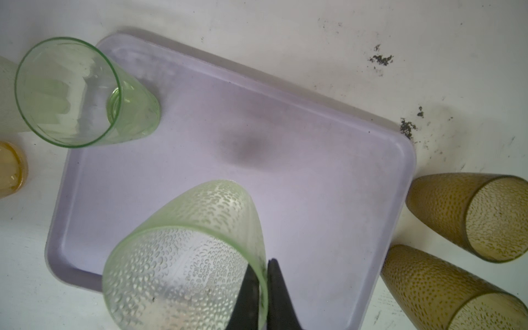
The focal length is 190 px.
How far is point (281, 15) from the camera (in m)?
0.212
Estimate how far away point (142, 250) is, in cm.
9.7
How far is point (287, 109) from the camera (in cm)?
21.8
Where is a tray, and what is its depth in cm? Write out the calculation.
Position in the image: (323, 168)
Endpoints: (69, 151), (390, 238)
Apparent size = sqrt((390 - 69)**2 + (238 - 151)**2) = 333 px
Real size ~ 38.7 cm
Distance = focal length * real size / apparent size = 190 * 38.7 / 333 = 22.1 cm
